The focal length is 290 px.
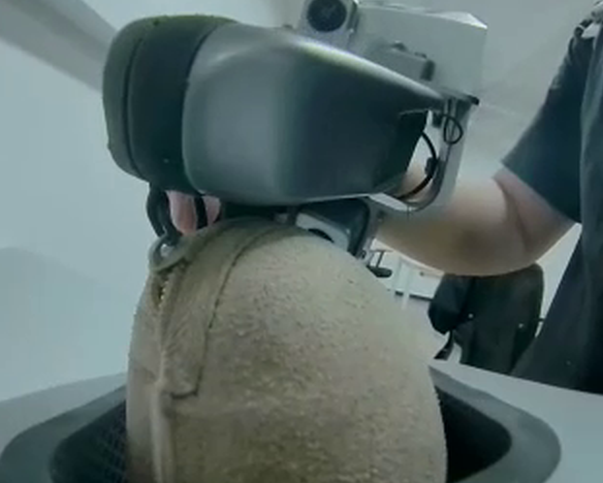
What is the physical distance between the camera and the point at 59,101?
0.688 m

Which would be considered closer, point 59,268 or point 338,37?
point 338,37

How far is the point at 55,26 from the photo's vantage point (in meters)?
0.559

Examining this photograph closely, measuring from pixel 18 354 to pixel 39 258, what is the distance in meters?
0.491

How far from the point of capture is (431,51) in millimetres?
106

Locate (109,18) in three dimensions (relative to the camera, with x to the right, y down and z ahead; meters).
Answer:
(-0.565, -0.660, 0.624)

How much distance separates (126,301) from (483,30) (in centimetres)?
79.3

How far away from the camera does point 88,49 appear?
71.9 cm

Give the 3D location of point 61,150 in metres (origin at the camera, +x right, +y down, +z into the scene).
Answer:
(-0.793, -0.292, 0.761)

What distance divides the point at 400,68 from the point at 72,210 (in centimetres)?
117.8

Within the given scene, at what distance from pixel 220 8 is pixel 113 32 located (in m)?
0.858

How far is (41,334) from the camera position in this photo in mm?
396

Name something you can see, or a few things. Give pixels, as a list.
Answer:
- tan fuzzy glasses case (301,363)

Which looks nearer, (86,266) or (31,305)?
(31,305)

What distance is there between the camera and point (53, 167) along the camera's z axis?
750mm

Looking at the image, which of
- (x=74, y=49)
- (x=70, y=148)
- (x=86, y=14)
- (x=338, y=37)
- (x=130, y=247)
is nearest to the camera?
(x=338, y=37)

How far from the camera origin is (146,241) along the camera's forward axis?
149.2cm

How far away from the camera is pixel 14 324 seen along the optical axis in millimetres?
382
